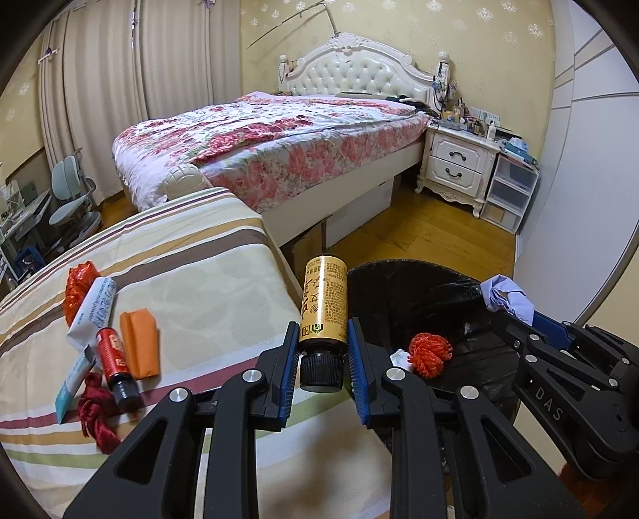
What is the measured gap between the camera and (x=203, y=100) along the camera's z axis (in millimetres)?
2111

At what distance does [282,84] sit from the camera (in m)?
2.24

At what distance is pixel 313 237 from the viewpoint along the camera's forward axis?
1.06 meters

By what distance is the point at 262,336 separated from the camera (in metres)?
0.17

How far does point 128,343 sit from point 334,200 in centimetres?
94.7

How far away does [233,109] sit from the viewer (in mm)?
1569

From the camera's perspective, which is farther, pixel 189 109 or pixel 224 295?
pixel 189 109

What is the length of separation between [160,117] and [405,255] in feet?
9.01

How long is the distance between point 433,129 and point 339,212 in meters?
0.97

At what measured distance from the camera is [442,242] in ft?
4.20

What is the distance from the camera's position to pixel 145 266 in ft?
0.71

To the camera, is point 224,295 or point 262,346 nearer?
point 262,346

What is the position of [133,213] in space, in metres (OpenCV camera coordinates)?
(-1.639, -0.477, 1.617)

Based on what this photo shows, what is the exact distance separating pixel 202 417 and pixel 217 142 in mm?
698

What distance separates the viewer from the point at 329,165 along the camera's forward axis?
0.85 metres

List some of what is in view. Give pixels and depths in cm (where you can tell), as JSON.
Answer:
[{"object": "red-orange frilly ball", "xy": [430, 354], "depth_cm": 29.2}, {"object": "bin", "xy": [399, 287], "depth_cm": 33.9}, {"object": "teal-and-white packet", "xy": [74, 385]}]

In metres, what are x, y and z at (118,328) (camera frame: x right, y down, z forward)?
(-0.183, 0.054, 0.156)

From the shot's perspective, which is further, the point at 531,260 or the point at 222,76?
the point at 222,76
